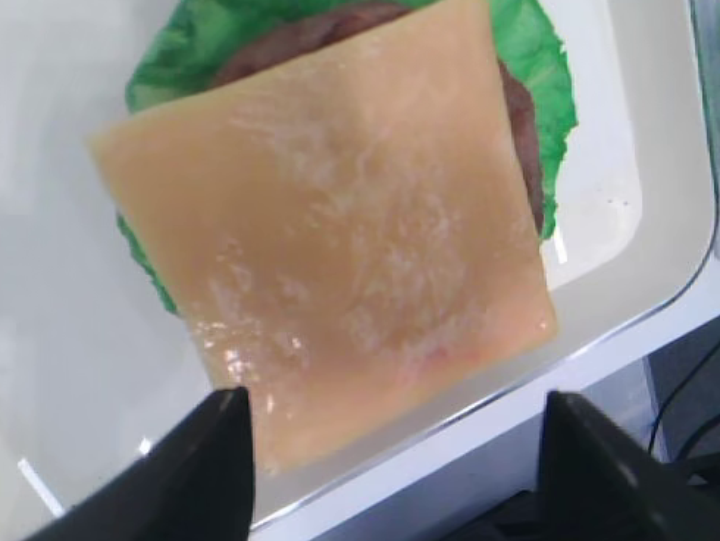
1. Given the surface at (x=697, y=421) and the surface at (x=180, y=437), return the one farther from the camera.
surface at (x=697, y=421)
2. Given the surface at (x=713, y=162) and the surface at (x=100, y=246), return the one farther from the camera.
surface at (x=713, y=162)
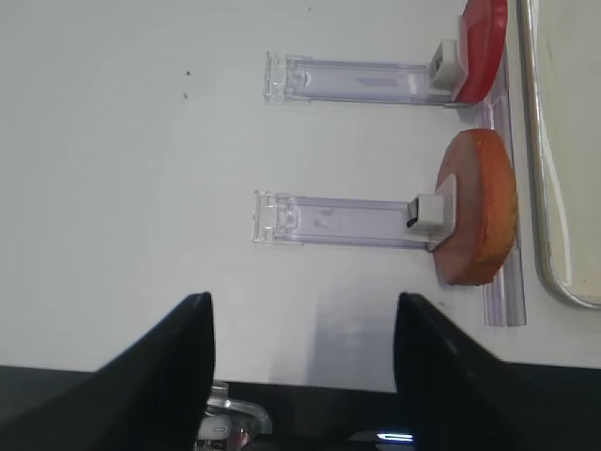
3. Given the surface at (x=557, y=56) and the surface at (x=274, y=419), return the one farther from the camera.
surface at (x=557, y=56)
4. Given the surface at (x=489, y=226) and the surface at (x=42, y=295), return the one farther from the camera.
surface at (x=42, y=295)
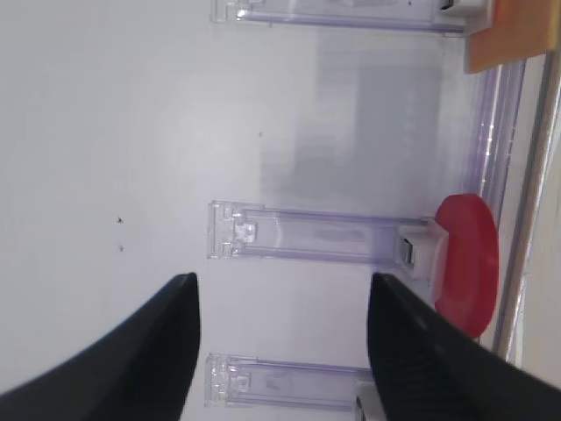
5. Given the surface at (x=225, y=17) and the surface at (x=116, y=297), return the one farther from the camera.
surface at (x=116, y=297)
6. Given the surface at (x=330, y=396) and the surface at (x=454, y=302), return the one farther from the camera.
surface at (x=330, y=396)
